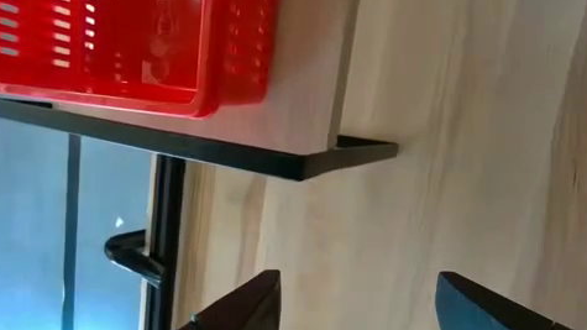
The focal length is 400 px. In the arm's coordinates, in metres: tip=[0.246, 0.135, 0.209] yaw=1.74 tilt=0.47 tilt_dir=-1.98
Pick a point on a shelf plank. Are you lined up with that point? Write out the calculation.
Shelf plank: at (302, 106)
Spot straight below the gripper: (456, 220)
Error right in the image ≈ -0.058 m
Error up in the image ≈ 0.066 m
Image right, in the arm's axes = (cos(yaw), sin(yaw)) = (cos(1.74), sin(1.74)) = (-0.168, 0.986)
Image up, in the arm's axes = (-sin(yaw), cos(yaw)) = (-0.986, -0.168)
Move = error right × image right + error up × image up = -0.058 × (-0.168, 0.986) + 0.066 × (-0.986, -0.168) = (-0.055, -0.068) m
Target = tip + move = (0.246, 0.135) + (-0.055, -0.068) = (0.191, 0.067) m
Distance to move = √((-0.055)² + (-0.068)²) = 0.087 m
Lined up (within 0.02 m)? 0.087 ≥ 0.02, so no
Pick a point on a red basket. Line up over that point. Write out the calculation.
Red basket: at (105, 45)
Spot straight below the gripper: (456, 220)
Error right in the image ≈ -0.184 m
Error up in the image ≈ 0.110 m
Image right, in the arm's axes = (cos(yaw), sin(yaw)) = (cos(1.74), sin(1.74)) = (-0.168, 0.986)
Image up, in the arm's axes = (-sin(yaw), cos(yaw)) = (-0.986, -0.168)
Move = error right × image right + error up × image up = -0.184 × (-0.168, 0.986) + 0.110 × (-0.986, -0.168) = (-0.078, -0.200) m
Target = tip + move = (0.246, 0.135) + (-0.078, -0.200) = (0.168, -0.065) m
Distance to move = √((-0.078)² + (-0.200)²) = 0.215 m
Already lined up (within 0.02 m)? 0.215 ≥ 0.02, so no
